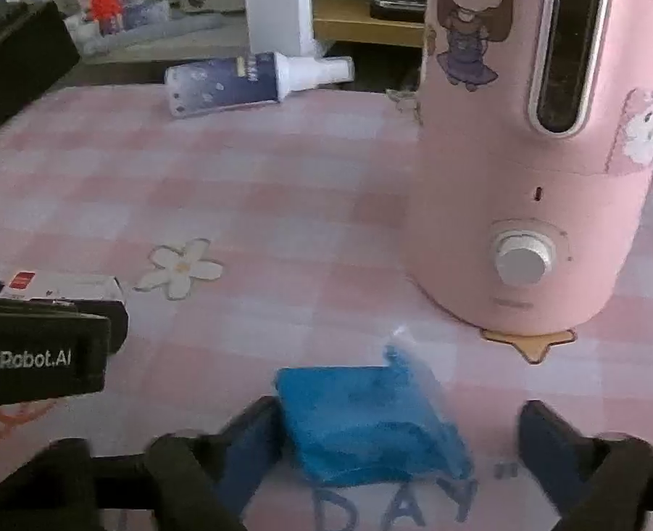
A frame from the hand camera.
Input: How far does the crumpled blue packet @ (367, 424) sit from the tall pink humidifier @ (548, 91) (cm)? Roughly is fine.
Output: 10 cm.
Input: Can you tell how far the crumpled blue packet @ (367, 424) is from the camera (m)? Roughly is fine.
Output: 0.14 m.
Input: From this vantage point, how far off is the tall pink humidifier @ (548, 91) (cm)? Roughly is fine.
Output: 12 cm.
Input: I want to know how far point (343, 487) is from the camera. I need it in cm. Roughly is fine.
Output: 15 cm.
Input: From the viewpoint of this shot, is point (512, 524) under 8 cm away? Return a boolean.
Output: False
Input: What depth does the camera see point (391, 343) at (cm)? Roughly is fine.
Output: 19 cm.
